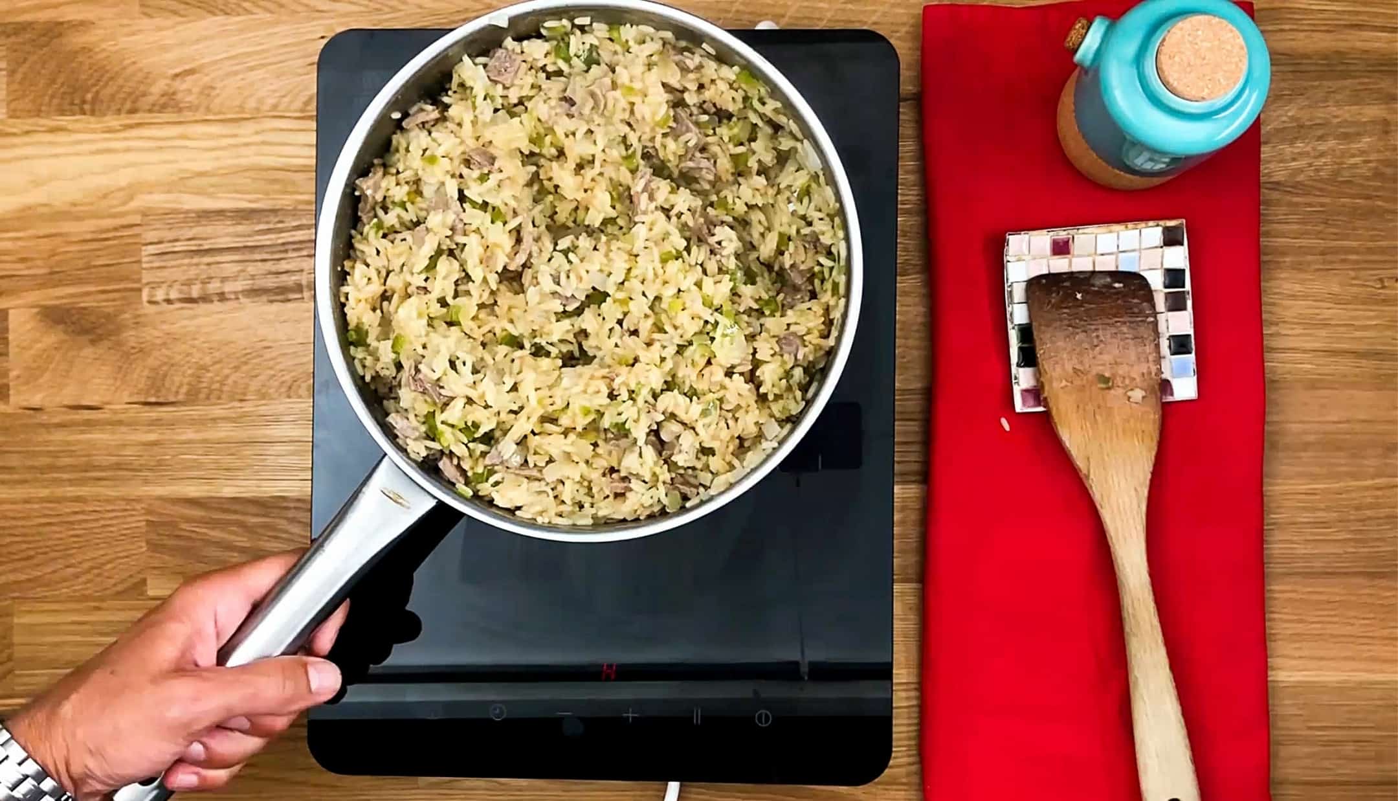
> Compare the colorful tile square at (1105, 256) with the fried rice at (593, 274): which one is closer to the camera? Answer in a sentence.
Of the colorful tile square at (1105, 256) and the fried rice at (593, 274), the one in front from the camera's view is the fried rice.
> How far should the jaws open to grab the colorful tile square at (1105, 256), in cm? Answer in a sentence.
A gripper closing on the colorful tile square at (1105, 256) needs an opening of about 9.3 cm.
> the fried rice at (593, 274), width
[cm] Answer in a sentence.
In reality, the fried rice at (593, 274) is 22.1 cm wide.
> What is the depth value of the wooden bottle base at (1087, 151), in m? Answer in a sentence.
The depth of the wooden bottle base at (1087, 151) is 0.699 m.
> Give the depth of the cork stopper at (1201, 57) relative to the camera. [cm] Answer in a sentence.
The cork stopper at (1201, 57) sits 63.1 cm from the camera.
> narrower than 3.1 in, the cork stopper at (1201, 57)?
yes
